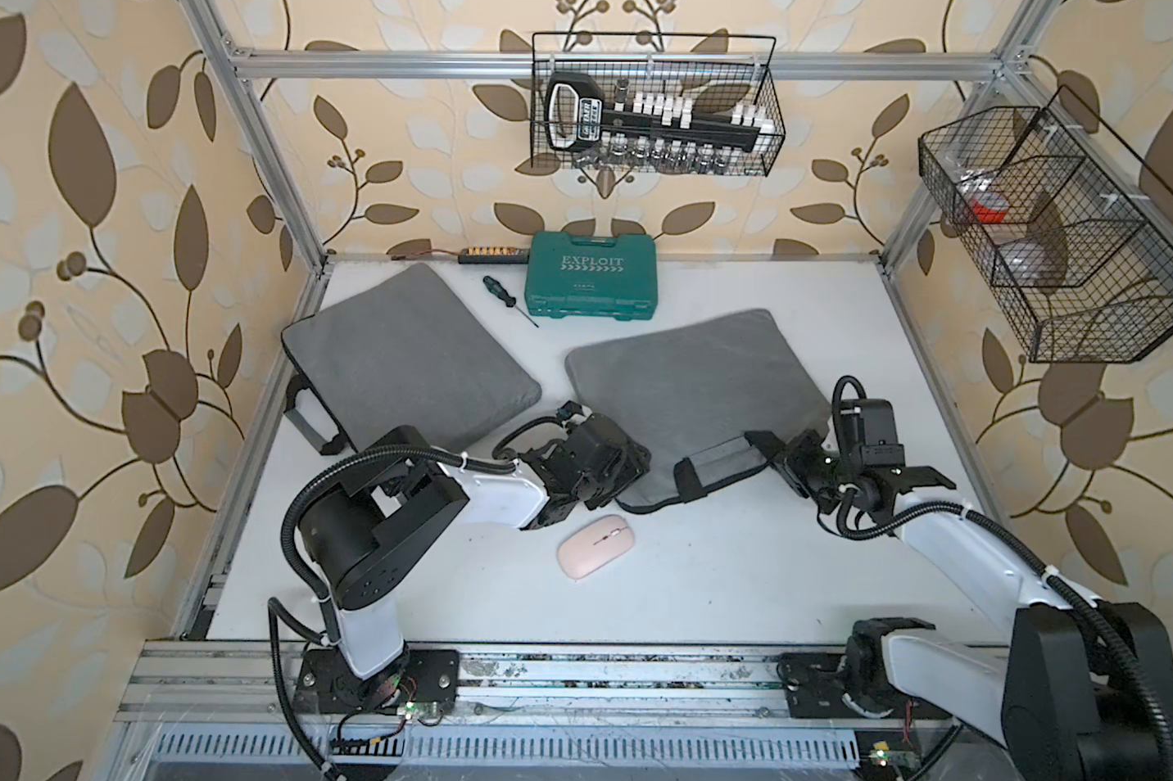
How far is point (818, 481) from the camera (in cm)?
76.5
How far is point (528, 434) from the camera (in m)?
0.917
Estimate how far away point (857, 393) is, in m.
0.799
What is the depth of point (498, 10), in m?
0.894
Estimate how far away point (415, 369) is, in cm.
102.2
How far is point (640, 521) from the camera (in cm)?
89.0
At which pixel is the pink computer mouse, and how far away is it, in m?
(595, 541), 0.852 m
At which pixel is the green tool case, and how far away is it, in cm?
(572, 276), 115.2 cm
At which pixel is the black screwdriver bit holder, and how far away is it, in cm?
(469, 253), 122.4 cm
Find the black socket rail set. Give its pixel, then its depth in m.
(574, 110), 0.860 m
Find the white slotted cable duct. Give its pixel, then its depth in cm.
(413, 748), 71.4 cm
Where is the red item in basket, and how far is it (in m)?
(984, 215), 0.836 m
